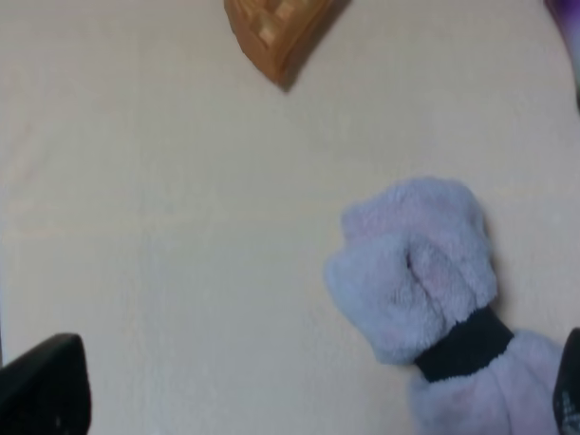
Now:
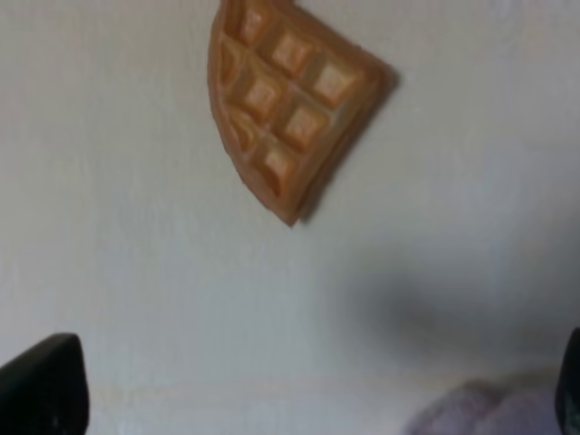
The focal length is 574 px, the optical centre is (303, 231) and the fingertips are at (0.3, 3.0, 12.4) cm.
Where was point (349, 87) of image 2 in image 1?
out of view
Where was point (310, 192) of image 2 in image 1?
[290, 59]
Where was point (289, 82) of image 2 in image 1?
out of view
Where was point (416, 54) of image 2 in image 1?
out of view
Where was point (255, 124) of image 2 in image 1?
[253, 3]
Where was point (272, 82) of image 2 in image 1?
out of view
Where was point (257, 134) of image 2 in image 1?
[254, 10]
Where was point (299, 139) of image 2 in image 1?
[282, 14]
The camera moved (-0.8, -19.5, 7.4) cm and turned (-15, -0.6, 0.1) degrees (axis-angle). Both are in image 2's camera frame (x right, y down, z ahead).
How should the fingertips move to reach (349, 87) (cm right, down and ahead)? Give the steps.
Same point in image 1: out of view, so can't triangulate
Estimated depth: about 25.4 cm
Right of the camera = (x - centre x) * depth / focal length = (349 - 303) * 25.4 / 574 = 2.0 cm
Down from the camera = (y - centre y) * depth / focal length = (87 - 231) * 25.4 / 574 = -6.4 cm
From the fingertips = (right, down, depth) - fingertips = (2.0, -6.4, 25.4) - (0.3, 3.0, 12.4) = (1.7, -9.4, 13.0) cm
If I closed now, would that point be between the fingertips? no
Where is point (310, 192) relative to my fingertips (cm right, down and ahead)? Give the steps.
Same point in image 1: (290, 59)
Lens distortion: small
Without the rotation = (290, 59) rotated by (15, 0.6, -0.1) degrees = (294, -123)
Disparity in y = -123 - 192 = -315 px
Pixels from centre = -123 - 231 = -354 px
Depth = (focal length * move down - pixels from centre * move ahead) / disparity = (574 * (-19.5) - (-354) * 7.4) / (-315) = (-11193 - (-2619.6)) / (-315) = -8573.4 / (-315) = 27.2 cm
Right of the camera = (x - centre x) * depth / focal length = (310 - 303) * 27.2 / 574 = 0.3 cm
Down from the camera = (y - centre y) * depth / focal length = (192 - 231) * 27.2 / 574 = -1.8 cm
From the fingertips = (right, down, depth) - fingertips = (0.3, -1.8, 27.2) - (0.3, 3.0, 12.4) = (0.0, -4.8, 14.8) cm
If I closed now, would that point be between the fingertips? no
